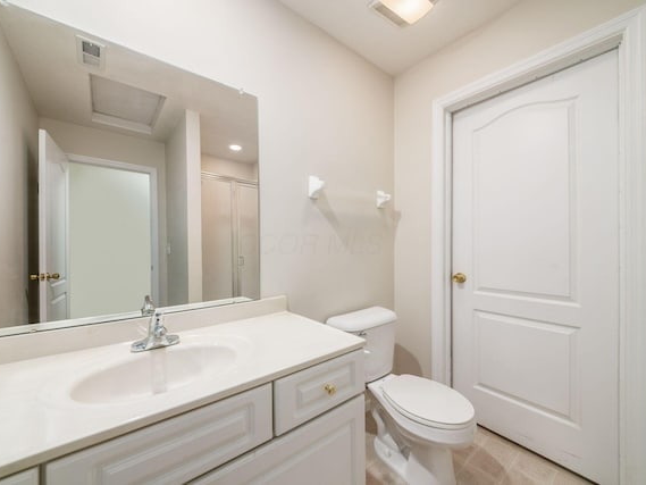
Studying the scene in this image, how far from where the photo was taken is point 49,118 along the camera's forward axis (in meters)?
0.85

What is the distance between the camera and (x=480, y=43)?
1.57 meters

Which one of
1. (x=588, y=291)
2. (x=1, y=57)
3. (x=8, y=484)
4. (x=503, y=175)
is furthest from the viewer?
(x=503, y=175)

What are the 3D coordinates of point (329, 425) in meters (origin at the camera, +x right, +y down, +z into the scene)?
(0.02, 0.59, 0.87)

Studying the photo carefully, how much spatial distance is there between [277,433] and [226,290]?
631 millimetres

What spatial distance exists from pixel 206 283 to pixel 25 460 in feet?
2.47

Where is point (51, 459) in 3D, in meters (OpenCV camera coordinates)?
(-0.48, 0.38, 0.45)

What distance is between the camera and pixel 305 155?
1.46m

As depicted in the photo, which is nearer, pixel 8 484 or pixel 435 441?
pixel 8 484

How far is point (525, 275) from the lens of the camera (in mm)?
1519

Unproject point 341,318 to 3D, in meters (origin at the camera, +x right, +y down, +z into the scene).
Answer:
(0.09, 0.43, 1.52)

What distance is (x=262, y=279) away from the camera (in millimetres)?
1293

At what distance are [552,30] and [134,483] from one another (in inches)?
88.7

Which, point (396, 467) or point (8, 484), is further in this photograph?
point (396, 467)

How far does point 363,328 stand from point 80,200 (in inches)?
53.4

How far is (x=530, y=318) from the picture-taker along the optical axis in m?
1.50

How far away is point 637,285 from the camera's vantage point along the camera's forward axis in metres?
1.15

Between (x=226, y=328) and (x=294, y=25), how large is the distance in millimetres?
1557

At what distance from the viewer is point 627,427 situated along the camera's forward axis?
46.6 inches

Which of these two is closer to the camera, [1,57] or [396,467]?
[1,57]

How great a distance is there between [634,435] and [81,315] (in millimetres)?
2179

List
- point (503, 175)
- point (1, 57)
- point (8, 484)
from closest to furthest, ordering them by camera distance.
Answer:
point (8, 484)
point (1, 57)
point (503, 175)

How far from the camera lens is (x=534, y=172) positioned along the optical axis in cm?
148
